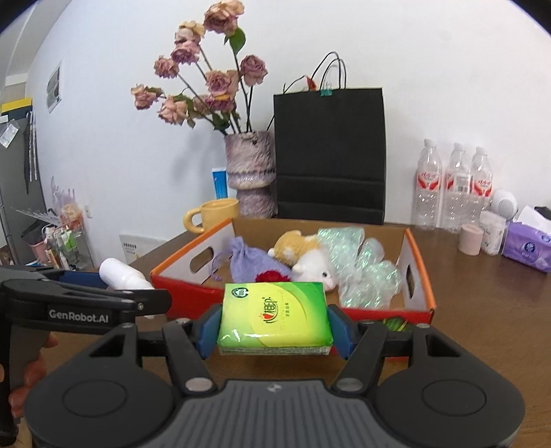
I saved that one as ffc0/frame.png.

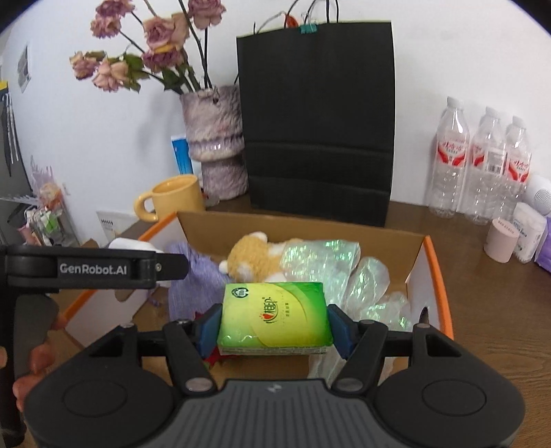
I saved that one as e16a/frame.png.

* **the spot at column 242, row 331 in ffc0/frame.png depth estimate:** 12.2 centimetres
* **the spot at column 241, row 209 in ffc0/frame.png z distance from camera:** 68.8 centimetres
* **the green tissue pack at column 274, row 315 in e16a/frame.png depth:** 12.8 centimetres
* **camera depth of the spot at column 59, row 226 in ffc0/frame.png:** 127.6 centimetres
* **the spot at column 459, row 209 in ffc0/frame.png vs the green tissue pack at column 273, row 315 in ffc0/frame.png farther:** The spot at column 459, row 209 in ffc0/frame.png
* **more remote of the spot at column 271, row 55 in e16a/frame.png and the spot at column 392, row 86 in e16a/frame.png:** The spot at column 271, row 55 in e16a/frame.png
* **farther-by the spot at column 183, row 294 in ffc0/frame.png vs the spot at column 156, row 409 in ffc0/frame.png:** 24.6 centimetres
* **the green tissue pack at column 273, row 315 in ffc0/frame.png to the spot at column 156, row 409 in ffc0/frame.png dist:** 9.0 centimetres
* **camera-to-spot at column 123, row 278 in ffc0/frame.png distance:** 19.1 centimetres
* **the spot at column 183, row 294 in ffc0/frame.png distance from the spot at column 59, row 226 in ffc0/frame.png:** 168.9 centimetres
